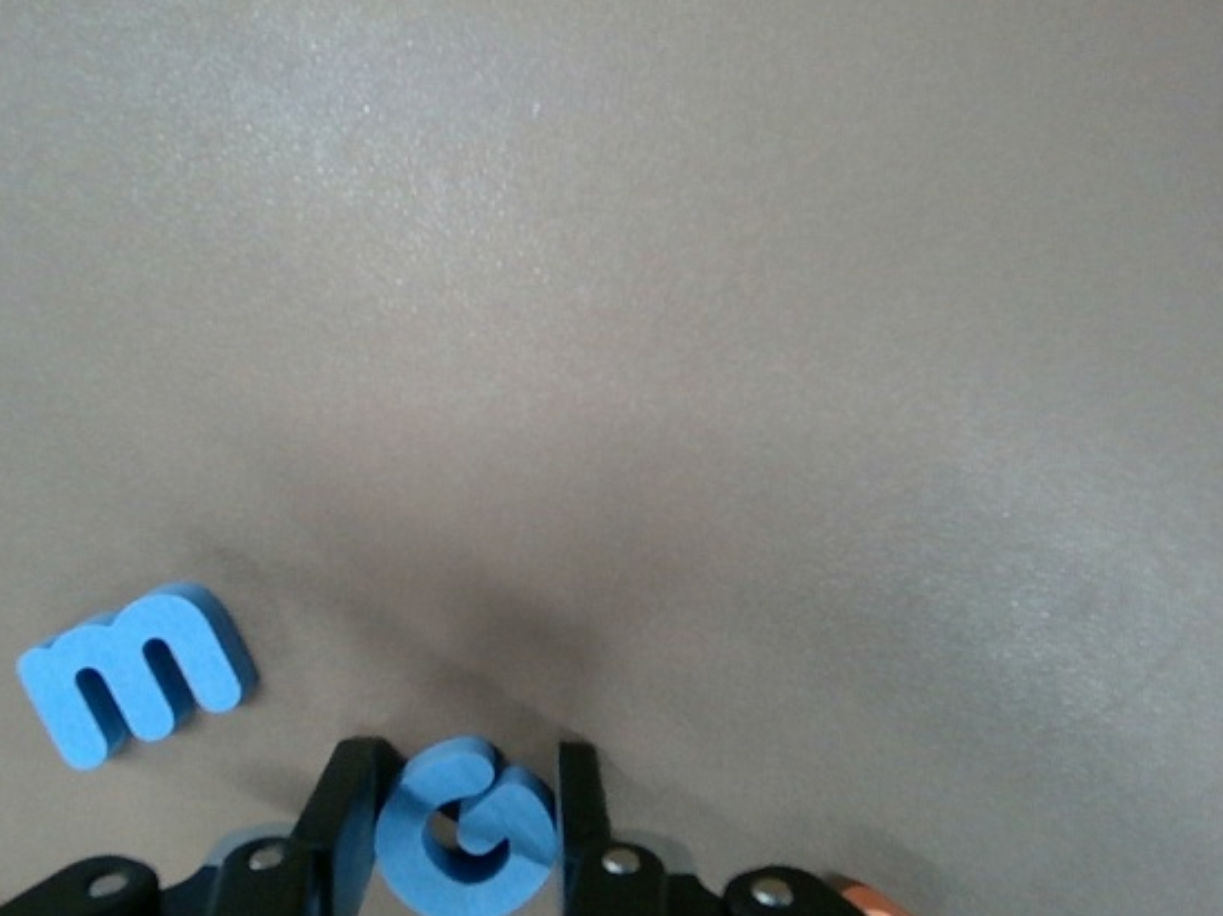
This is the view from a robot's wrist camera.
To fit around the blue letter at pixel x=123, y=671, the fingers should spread 2.4 cm.
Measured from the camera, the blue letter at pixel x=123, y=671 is 15.1 cm away.
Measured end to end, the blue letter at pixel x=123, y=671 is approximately 3.8 cm.
